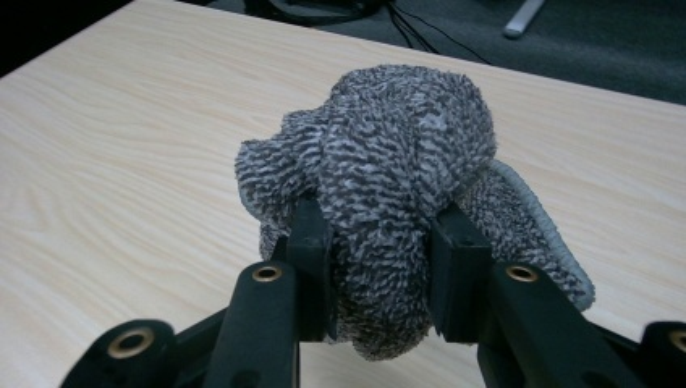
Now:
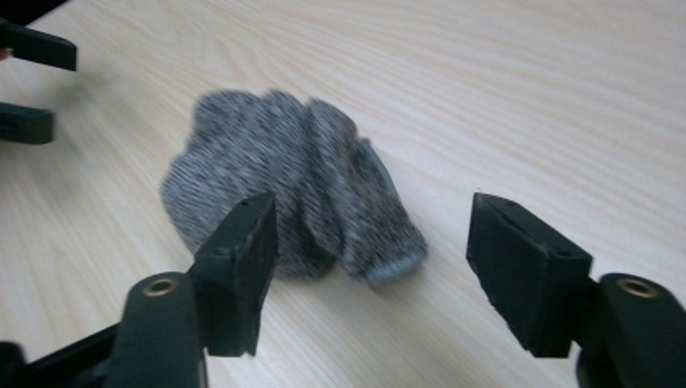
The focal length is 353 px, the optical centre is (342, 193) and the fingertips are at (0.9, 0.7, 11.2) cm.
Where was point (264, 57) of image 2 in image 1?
[70, 203]
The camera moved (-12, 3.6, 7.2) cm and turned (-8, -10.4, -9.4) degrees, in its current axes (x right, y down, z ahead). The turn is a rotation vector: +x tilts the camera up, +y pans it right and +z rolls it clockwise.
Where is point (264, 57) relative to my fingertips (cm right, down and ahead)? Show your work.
Match in image 1: (70, 203)
Lens distortion: small
Corrected for the turn = (70, 203) rotated by (8, 10.4, 9.4) degrees = (163, 120)
Shift in x = 163 - 264 = -101 px
Pixels from centre = 163 - 342 = -179 px
Depth = (focal length * move right - pixels from centre * move ahead) / shift = (353 * (-12) - (-179) * 7.2) / (-101) = (-4236 - (-1288.8)) / (-101) = -2947.2 / (-101) = 29.2 cm
Right of the camera ≈ -6.5 cm
Down from the camera ≈ -11.4 cm
From the fingertips = (right, down, depth) - fingertips = (-6.5, -11.4, 29.2) - (0.9, 0.7, 11.2) = (-7.4, -12.1, 18.0) cm
Between the fingers? no
